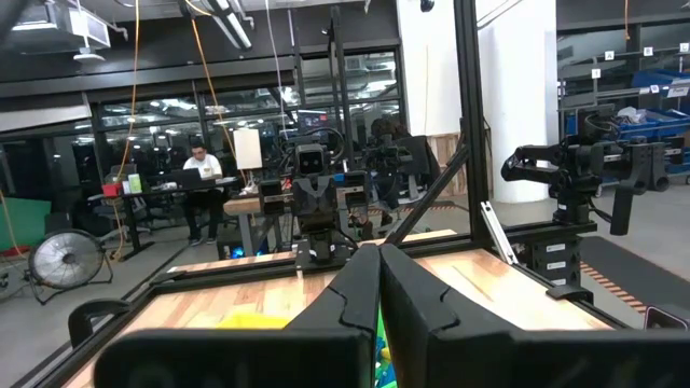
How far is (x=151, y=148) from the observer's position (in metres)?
4.173

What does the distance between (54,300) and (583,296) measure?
4091 mm

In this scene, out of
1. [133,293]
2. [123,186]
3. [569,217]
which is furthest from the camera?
[123,186]

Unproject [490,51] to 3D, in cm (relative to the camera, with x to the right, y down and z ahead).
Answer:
(162.7, -167.2, 395.8)

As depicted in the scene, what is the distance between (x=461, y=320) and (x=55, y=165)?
17.578ft

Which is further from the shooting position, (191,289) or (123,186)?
(123,186)

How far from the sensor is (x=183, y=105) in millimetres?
4154

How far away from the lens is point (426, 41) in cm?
428.1

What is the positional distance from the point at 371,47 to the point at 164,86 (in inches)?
99.72

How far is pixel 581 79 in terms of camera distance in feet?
13.982

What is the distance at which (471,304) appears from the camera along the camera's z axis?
67mm

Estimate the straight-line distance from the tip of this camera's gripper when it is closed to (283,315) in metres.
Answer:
0.525

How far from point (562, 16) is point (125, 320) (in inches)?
207.23

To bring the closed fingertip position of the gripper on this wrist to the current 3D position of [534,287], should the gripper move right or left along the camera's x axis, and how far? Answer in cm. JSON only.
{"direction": "right", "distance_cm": 30.3}

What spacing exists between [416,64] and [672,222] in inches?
121.07

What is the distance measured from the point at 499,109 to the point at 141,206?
14.520 feet

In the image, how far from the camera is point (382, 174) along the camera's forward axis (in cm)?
200.9

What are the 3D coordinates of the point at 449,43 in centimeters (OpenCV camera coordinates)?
(124.9, -189.4, 426.9)

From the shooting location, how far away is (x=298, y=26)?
398.0 centimetres

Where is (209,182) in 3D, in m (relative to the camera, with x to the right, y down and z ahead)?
(-1.442, -0.158, 3.651)

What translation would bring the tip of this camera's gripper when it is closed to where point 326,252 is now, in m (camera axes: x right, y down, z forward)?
(-0.056, 0.100, 0.651)

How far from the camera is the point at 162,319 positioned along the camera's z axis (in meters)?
0.617

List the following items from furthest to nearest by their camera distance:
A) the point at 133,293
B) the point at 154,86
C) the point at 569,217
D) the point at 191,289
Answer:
1. the point at 154,86
2. the point at 133,293
3. the point at 569,217
4. the point at 191,289

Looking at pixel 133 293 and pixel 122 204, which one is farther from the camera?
pixel 122 204

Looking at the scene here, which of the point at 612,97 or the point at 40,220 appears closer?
the point at 40,220

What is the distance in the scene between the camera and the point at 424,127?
4.412m

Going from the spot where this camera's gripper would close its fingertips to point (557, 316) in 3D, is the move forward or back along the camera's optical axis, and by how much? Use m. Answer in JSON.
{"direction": "forward", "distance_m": 0.377}
